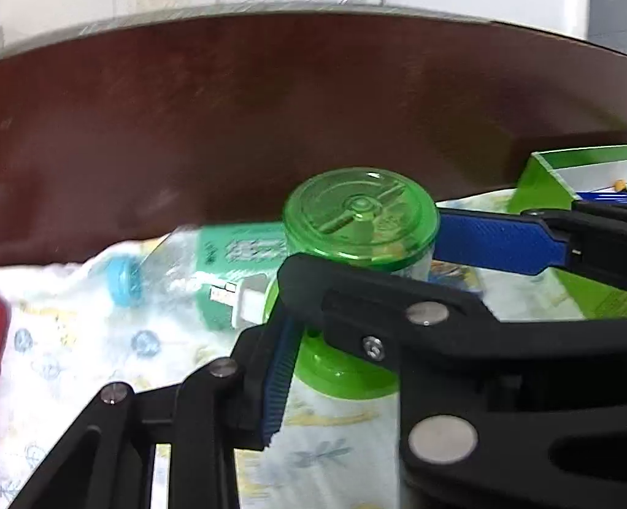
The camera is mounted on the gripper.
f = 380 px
How far is pixel (548,131) from where the picture was taken? In mm, please.
Answer: 273 mm
I want to know how far pixel (202,53) is from the camera. In mm, please.
Answer: 159 mm
Please verify whether the lens is less than 100 mm from pixel (448,170). (yes/no)
Answer: No
Estimate the camera's range to the open green box seen at (603,168). In mm, please.
Answer: 322 mm
Give me the depth of pixel (140,417). In mm, please.
Answer: 73 mm
At what distance from the camera does pixel (91,303) appear? In mm, please.
Answer: 224 mm
